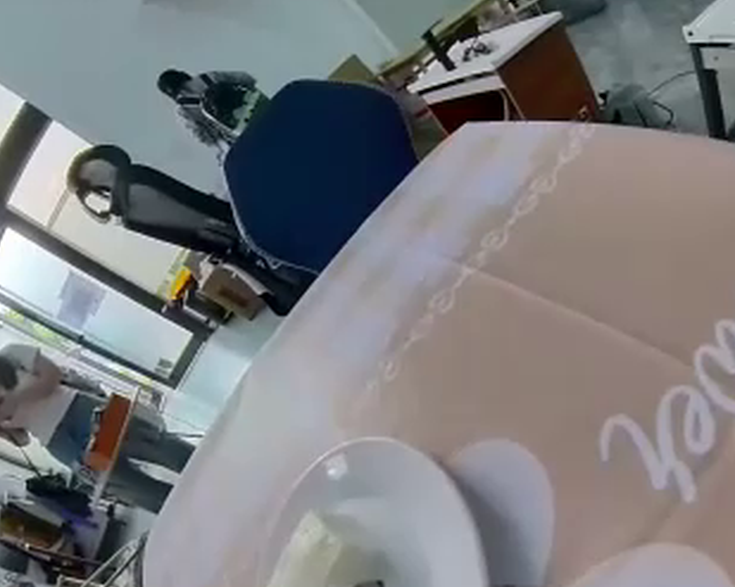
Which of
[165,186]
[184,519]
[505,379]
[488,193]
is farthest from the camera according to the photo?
[165,186]

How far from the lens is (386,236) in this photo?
0.317 m

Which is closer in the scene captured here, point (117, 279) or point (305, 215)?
point (305, 215)

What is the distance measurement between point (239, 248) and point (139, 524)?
11.622ft

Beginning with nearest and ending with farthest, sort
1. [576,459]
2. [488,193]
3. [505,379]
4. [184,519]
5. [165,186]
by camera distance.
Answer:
[576,459] → [505,379] → [488,193] → [184,519] → [165,186]

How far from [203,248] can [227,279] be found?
1613mm

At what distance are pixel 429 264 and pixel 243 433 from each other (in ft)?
0.708

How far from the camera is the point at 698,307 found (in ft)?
0.339

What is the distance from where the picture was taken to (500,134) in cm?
29.5

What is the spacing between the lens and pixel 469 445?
0.141 m

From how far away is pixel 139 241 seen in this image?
3406mm

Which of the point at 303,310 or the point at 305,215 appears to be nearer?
the point at 303,310

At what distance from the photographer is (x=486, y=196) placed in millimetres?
252

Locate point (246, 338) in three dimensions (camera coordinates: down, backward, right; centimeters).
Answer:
(31.7, -280.4, -93.9)

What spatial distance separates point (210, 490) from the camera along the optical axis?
0.299 meters

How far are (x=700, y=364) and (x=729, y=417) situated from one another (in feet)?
0.072

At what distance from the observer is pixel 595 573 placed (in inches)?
2.87

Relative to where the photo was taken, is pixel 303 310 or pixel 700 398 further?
pixel 303 310

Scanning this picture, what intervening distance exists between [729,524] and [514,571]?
0.244 ft

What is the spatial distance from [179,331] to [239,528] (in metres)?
3.913

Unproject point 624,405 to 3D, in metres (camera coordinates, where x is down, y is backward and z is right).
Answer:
(0.035, -0.103, 0.091)

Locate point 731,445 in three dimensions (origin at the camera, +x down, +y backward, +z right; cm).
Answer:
(3.8, -6.8, 10.9)

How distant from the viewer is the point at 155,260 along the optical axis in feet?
11.480
